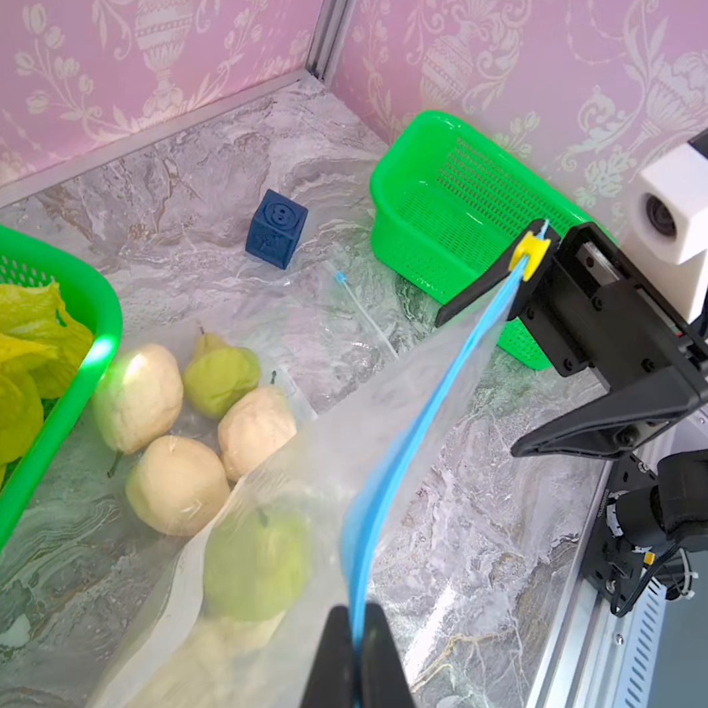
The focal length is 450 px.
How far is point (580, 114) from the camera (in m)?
0.62
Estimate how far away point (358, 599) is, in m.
0.09
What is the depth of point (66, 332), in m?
0.37
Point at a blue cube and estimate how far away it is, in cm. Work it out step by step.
Position in the image: (279, 217)
Edges: (253, 218), (299, 240)
Size in the image = √((299 - 253)² + (240 - 218)²) = 51 px
Real size ≈ 5.6 cm
Depth = focal length · real size / size in the image = 450 · 5.6 / 51 = 49.4 cm
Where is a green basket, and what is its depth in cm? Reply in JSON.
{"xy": [456, 195], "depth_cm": 72.0}
